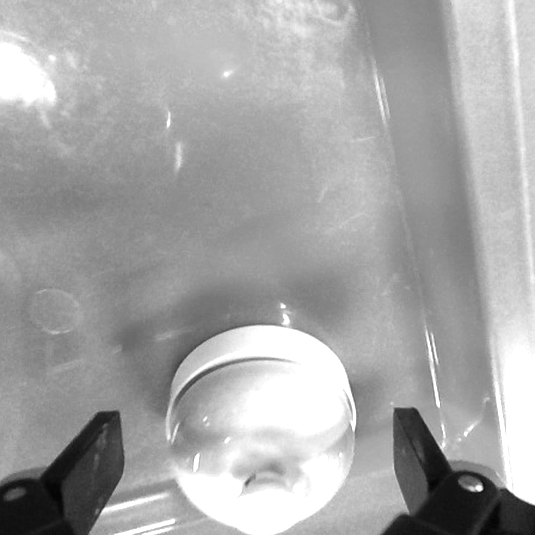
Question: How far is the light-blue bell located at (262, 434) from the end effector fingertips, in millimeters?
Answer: 34

